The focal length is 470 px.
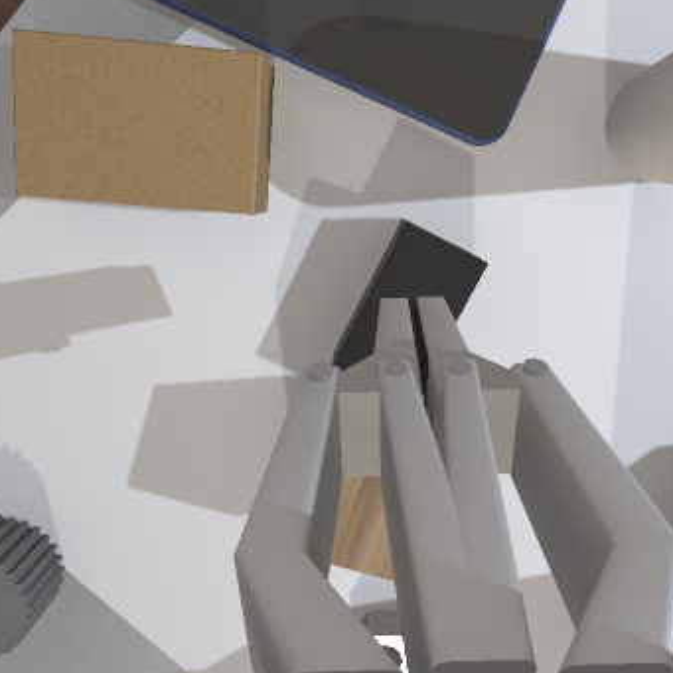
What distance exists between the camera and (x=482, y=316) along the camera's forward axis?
201 mm

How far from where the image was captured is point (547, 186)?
0.18 m

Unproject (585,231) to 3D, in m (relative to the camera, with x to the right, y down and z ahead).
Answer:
(0.107, -0.047, 0.186)

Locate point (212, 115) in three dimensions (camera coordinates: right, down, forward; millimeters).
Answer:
(-44, -81, 159)

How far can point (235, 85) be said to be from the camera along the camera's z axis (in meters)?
0.15

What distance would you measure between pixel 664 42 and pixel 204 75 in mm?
181

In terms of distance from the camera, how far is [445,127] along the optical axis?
0.17m

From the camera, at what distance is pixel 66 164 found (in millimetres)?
168

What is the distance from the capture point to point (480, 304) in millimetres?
199

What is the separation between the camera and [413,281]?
0.17m

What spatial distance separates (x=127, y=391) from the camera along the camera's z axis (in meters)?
0.22
